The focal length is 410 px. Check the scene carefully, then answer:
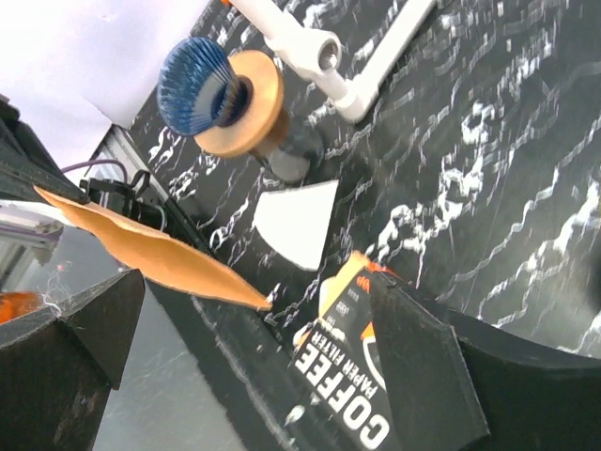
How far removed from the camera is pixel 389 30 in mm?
526

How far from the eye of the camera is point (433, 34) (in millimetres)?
492

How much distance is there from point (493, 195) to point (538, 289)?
97mm

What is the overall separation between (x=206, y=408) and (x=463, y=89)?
500 millimetres

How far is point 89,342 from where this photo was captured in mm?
102

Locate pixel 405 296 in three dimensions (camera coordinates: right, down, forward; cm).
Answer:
(2.8, 1.9, 11.2)

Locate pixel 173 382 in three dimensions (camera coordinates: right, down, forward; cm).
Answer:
(-18.4, 22.7, 57.3)

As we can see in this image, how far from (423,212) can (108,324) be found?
0.382m

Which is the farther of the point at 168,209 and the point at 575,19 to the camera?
the point at 168,209

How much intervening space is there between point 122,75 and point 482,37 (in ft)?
2.093

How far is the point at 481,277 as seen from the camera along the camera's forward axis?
1.311 feet

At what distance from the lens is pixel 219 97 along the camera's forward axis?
0.418 m

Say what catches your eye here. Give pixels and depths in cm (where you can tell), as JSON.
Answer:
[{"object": "dripper", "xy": [227, 89]}, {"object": "filter", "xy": [158, 255], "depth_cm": 21.0}]

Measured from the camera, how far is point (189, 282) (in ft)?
0.711

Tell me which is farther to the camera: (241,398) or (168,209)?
(168,209)

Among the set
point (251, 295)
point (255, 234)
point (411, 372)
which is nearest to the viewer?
point (411, 372)

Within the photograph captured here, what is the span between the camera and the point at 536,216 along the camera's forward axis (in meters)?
0.388

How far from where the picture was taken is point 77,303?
4.02 inches
